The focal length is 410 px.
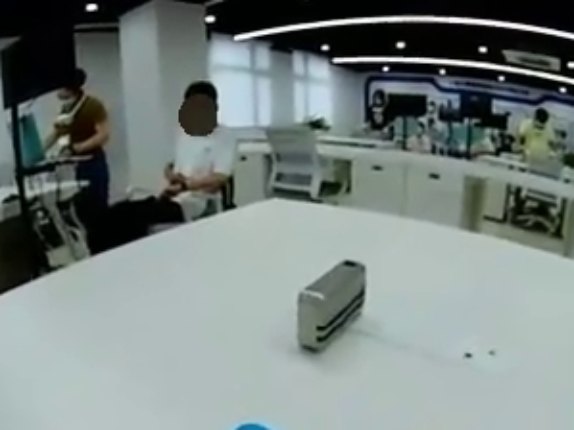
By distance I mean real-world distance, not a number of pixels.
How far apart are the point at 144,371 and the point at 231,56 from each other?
5314 millimetres

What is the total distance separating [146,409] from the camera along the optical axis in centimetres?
30.8

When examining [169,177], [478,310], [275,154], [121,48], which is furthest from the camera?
[121,48]

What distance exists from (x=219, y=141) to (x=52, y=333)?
1888 mm

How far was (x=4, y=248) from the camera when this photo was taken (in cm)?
195.3

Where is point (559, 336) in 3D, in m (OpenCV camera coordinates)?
(0.362, 0.131, 0.431)

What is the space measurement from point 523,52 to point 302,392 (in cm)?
526.3

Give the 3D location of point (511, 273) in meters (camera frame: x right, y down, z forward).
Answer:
(0.401, 0.080, 0.644)

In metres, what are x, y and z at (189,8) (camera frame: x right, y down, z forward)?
(-0.902, -2.152, 3.668)

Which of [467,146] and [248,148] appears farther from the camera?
[467,146]

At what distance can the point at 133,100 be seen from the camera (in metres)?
3.72

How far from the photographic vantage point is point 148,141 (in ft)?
12.24

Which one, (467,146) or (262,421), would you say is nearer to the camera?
(262,421)

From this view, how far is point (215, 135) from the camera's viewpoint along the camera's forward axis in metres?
2.22

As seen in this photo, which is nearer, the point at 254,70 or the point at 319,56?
the point at 254,70

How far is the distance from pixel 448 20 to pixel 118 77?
3647 millimetres

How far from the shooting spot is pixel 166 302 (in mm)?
521

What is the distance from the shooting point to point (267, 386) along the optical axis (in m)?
0.35

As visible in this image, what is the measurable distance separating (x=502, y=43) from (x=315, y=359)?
17.552 ft

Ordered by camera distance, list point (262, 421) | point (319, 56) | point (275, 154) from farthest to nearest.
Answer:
point (319, 56), point (275, 154), point (262, 421)

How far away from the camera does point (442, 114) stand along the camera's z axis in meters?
4.96

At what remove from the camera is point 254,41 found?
5377mm

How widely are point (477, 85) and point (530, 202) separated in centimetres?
205.2
